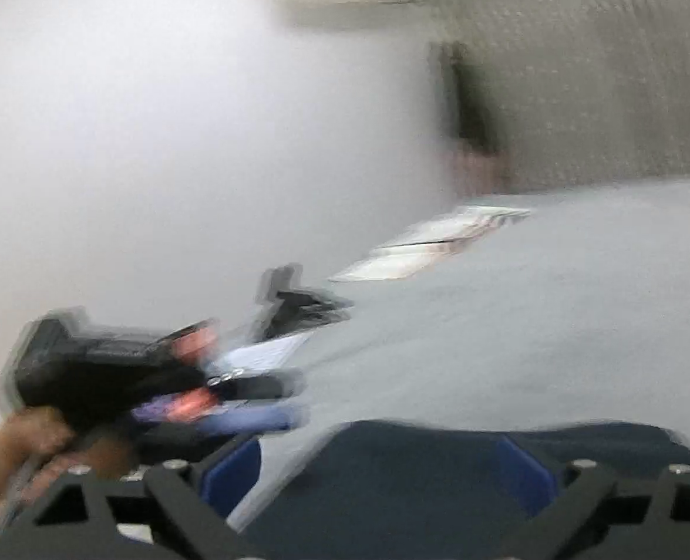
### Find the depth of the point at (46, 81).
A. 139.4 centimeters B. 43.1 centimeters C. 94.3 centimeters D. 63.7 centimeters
A

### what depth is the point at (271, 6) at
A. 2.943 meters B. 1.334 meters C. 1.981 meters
C

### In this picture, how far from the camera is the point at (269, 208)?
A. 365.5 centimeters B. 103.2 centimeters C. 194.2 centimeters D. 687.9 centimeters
C

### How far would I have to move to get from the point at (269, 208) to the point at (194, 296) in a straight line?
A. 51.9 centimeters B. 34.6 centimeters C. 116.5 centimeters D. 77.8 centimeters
A

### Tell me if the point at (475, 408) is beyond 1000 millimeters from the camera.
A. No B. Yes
A

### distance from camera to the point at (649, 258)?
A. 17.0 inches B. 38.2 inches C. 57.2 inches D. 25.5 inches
D

